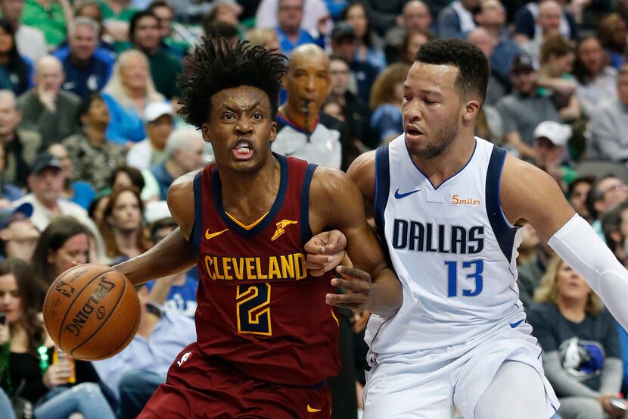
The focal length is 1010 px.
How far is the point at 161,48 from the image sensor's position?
10766 millimetres

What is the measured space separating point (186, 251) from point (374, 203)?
2.93 ft

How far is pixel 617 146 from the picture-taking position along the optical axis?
10.7 meters

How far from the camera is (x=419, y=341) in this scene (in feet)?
14.5

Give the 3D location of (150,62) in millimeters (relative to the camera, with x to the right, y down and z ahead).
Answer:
(-1694, -1525, 10523)

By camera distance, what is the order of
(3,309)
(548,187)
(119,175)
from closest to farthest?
(548,187)
(3,309)
(119,175)

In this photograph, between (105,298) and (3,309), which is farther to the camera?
(3,309)

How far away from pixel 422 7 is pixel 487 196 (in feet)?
27.4

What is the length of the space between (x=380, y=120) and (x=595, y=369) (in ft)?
12.2

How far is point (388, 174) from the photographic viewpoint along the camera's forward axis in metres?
4.52

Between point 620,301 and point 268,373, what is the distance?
149cm

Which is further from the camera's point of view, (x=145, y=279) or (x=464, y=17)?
(x=464, y=17)

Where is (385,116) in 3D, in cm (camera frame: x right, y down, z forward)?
(69, -90, 978)

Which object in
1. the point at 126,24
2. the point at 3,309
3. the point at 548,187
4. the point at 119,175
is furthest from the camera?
the point at 126,24

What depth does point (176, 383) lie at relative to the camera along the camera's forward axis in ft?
14.2

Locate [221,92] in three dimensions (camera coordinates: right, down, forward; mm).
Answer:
(-398, -504, 4352)

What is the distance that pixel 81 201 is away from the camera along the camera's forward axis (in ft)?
27.9

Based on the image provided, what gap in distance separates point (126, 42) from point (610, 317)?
6.19 m

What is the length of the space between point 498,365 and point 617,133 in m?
7.04

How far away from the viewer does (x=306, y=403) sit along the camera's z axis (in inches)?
169

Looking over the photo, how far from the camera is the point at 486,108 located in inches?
420

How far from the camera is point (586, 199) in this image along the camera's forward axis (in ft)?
29.8

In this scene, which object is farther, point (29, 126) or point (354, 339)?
point (29, 126)
